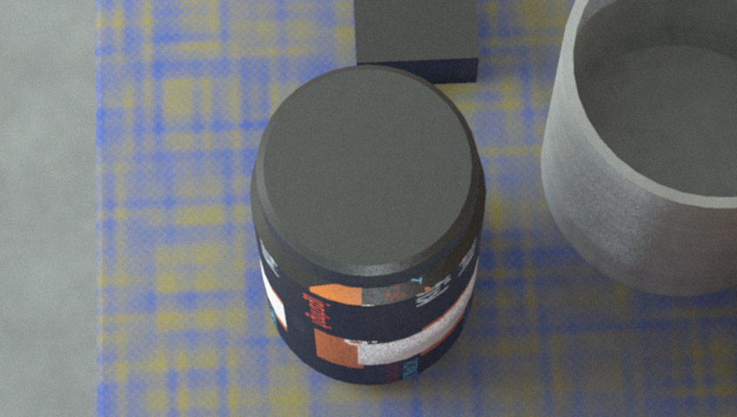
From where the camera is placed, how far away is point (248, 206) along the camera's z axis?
669mm

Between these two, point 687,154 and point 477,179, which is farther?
point 687,154

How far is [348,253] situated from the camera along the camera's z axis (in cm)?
54.7

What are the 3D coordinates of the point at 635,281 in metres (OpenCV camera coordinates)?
(0.078, 0.022, 0.654)

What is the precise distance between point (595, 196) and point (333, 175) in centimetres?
9.2

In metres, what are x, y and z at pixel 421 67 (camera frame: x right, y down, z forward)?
(0.016, -0.042, 0.667)

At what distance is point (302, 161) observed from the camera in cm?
55.5

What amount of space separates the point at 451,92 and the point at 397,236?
139mm

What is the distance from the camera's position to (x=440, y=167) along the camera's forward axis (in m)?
0.554

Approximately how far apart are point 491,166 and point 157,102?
4.07 inches

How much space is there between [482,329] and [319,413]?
54 millimetres

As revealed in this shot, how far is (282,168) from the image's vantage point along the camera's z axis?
1.819 feet

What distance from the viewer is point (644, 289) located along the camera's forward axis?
0.658m

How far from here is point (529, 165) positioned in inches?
26.46

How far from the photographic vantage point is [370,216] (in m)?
0.550

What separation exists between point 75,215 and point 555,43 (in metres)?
0.928

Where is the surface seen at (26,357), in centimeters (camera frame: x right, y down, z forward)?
(-23.6, 10.3, 154.1)

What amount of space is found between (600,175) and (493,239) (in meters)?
0.075

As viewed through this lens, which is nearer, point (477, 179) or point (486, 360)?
point (477, 179)

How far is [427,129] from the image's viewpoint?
21.94 inches

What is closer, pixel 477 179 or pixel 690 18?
pixel 477 179
